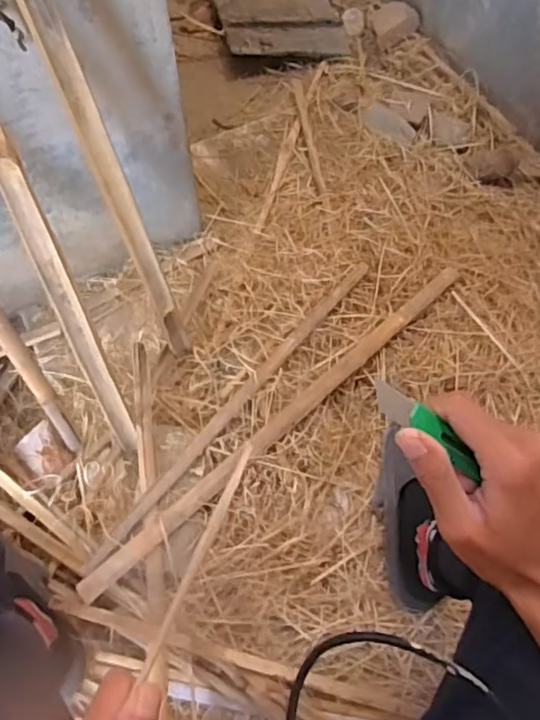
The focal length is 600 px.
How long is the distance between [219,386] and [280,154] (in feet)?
1.731

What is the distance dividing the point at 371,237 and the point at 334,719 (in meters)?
0.757

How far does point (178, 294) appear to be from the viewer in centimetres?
108.4

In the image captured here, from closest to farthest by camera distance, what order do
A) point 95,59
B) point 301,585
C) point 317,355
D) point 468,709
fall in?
point 468,709 → point 95,59 → point 301,585 → point 317,355

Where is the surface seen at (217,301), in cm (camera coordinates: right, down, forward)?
(-9.5, -10.7, 107.8)

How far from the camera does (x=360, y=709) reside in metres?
0.833

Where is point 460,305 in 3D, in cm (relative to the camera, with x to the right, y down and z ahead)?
(33.4, -9.6, 105.5)

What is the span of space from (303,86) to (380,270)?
496 mm

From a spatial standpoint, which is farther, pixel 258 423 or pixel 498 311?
pixel 498 311

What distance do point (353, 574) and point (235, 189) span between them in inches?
28.86

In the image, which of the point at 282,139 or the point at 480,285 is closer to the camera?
the point at 480,285

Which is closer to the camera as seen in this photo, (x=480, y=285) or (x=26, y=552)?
(x=26, y=552)

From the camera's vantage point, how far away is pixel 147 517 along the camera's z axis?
2.891 feet

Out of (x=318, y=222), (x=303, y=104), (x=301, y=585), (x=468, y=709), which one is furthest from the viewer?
(x=303, y=104)

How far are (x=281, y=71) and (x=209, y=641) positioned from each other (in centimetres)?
111.3

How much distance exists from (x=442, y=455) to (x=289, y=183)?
3.022 feet

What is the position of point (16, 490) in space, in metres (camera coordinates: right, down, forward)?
(-0.379, 0.194, 0.919)

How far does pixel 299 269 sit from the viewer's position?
1.073 m

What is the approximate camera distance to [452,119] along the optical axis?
1.222 m

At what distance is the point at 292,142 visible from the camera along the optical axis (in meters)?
1.225

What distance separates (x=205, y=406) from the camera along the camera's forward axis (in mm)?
978

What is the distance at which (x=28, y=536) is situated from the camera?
0.918 metres

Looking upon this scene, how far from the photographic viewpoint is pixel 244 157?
1213 mm
